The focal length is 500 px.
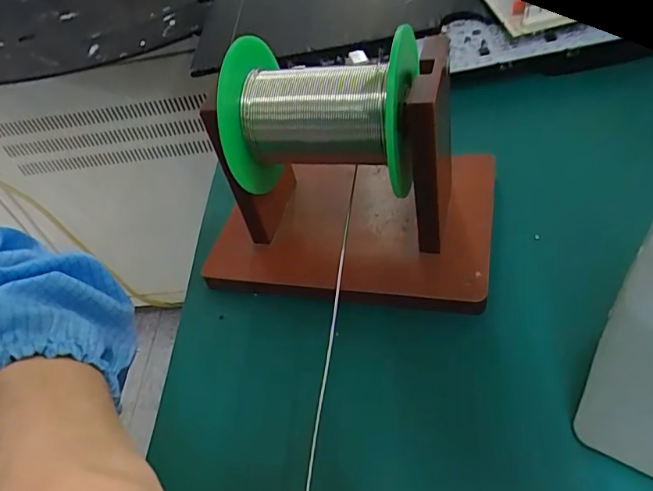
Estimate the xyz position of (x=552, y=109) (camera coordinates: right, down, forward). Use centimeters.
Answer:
(14.0, -8.4, 30.8)

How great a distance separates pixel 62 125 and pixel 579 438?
0.858 meters

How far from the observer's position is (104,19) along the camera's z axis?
78.6cm

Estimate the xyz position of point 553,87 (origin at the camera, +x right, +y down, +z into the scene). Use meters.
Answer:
(0.144, -0.100, 0.316)

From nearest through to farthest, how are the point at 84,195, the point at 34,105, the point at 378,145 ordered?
the point at 378,145, the point at 34,105, the point at 84,195

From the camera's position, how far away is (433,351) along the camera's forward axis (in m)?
0.215

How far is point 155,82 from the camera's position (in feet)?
2.385

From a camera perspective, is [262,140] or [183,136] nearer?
[262,140]

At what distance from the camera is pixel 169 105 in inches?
30.05

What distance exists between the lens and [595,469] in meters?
0.169

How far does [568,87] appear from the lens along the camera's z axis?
312 mm

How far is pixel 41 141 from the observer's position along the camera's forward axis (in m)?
0.828

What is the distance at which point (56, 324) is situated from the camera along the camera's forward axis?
0.231 meters

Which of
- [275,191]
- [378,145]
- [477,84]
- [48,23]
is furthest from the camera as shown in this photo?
[48,23]

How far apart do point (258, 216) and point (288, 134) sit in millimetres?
47

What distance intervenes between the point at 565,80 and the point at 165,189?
2.361 feet

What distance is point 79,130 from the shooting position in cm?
81.2

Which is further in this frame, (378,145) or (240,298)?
(240,298)

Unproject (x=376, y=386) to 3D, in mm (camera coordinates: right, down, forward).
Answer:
(21, 59, 210)

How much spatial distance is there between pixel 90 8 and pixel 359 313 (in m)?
0.864

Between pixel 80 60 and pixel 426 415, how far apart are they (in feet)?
1.851

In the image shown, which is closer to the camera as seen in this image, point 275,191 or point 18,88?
point 275,191

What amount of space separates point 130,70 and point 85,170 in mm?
244
